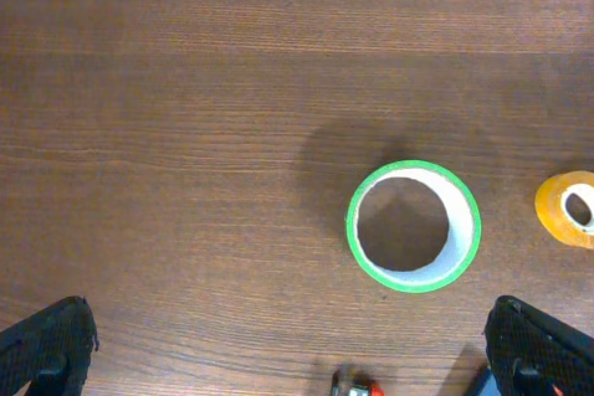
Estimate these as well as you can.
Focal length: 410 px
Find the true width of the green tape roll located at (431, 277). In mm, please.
88 mm.
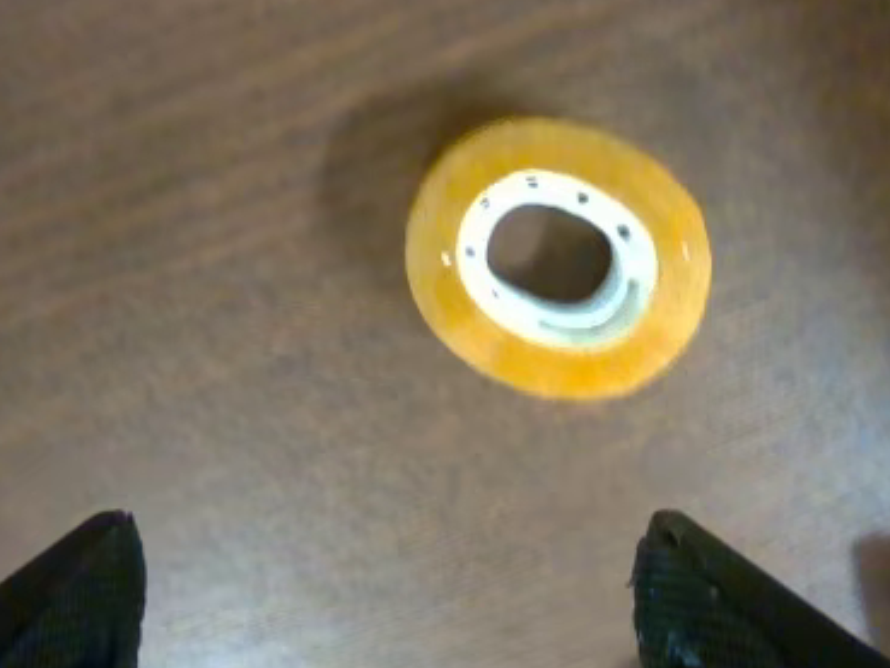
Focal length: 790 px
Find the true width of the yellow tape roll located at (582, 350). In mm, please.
58 mm.
